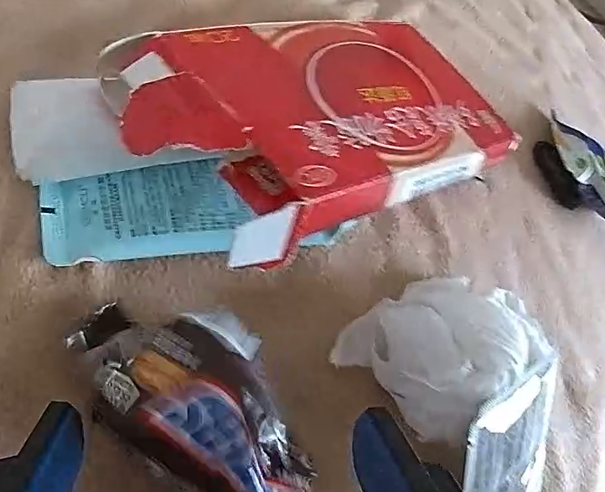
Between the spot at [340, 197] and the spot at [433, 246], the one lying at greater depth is the spot at [433, 246].
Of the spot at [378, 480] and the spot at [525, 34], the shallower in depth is the spot at [378, 480].
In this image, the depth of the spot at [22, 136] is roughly 13.3cm.
